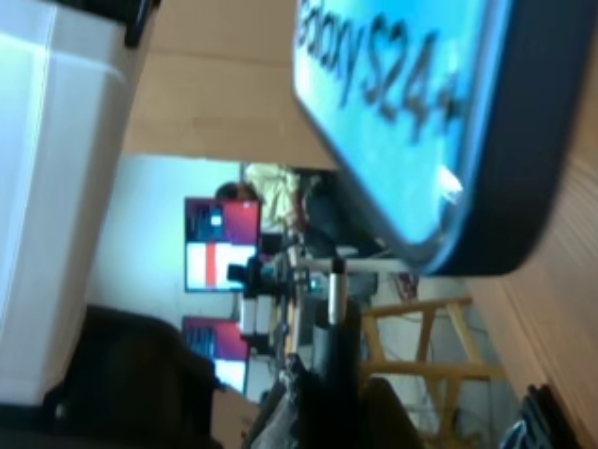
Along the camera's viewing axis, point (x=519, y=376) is 0.617 m out.
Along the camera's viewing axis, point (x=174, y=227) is 3.342 m out.
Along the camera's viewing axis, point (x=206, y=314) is 3.356 m out.
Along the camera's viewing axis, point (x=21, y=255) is 0.261 m out.
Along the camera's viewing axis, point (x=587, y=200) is 0.495 m out.
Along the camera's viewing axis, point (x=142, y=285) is 3.470 m out.
